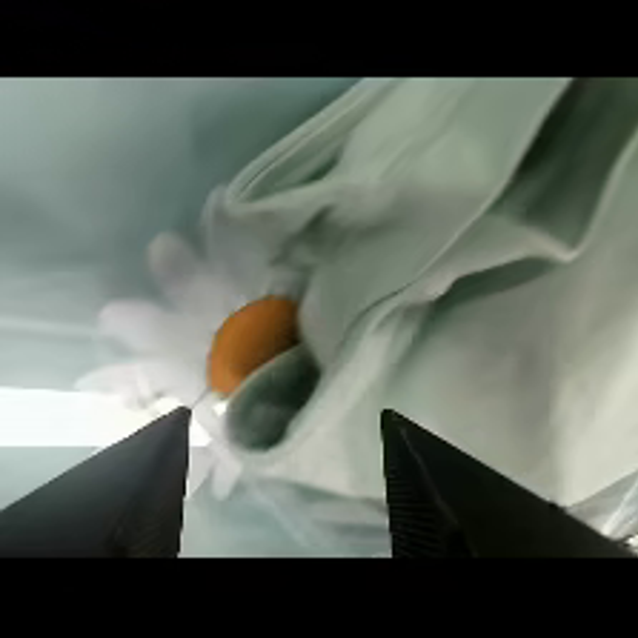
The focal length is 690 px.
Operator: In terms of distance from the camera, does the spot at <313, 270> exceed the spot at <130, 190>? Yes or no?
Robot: yes
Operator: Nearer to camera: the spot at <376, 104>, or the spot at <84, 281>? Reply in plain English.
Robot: I'd say the spot at <84, 281>.
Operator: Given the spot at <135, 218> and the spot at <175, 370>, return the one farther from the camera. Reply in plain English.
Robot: The spot at <175, 370>, I'd say.
